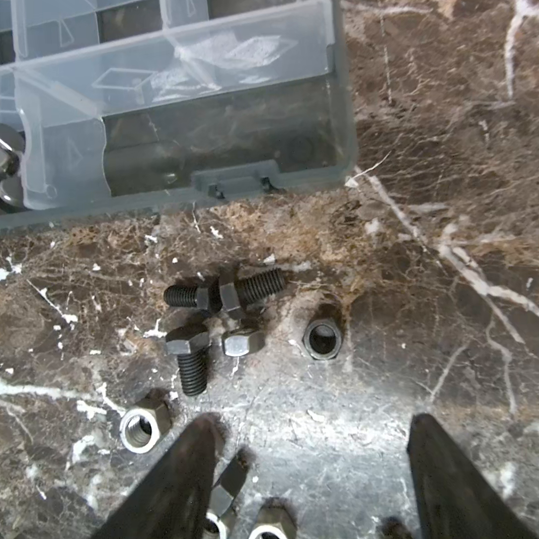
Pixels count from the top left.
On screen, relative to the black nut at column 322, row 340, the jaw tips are lower.
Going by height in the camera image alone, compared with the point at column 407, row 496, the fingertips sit higher.
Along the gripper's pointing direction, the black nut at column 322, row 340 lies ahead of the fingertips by 3 in.
